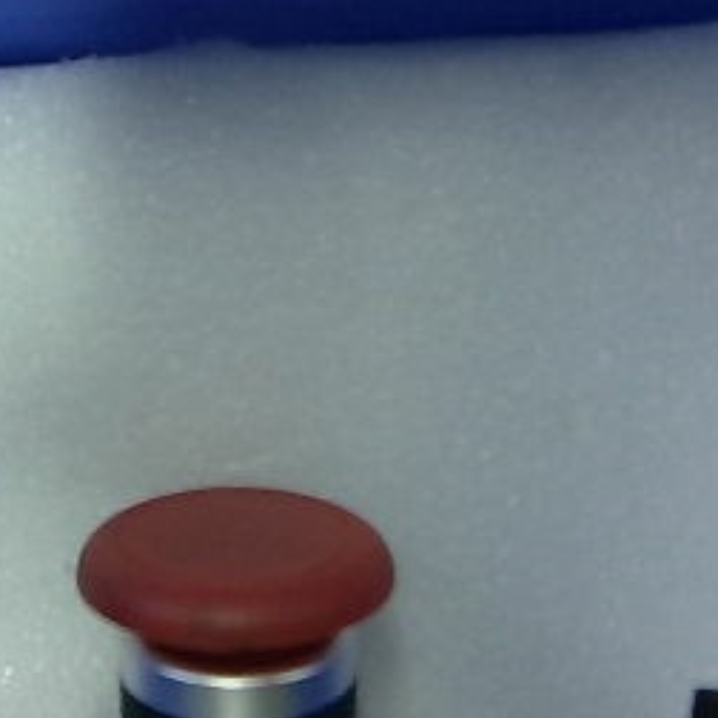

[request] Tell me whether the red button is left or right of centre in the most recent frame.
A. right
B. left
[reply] B
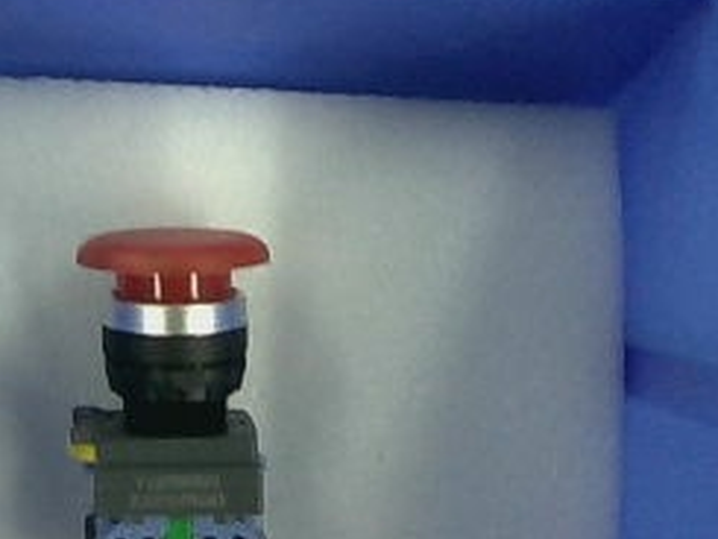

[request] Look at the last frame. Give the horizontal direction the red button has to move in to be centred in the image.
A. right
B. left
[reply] A
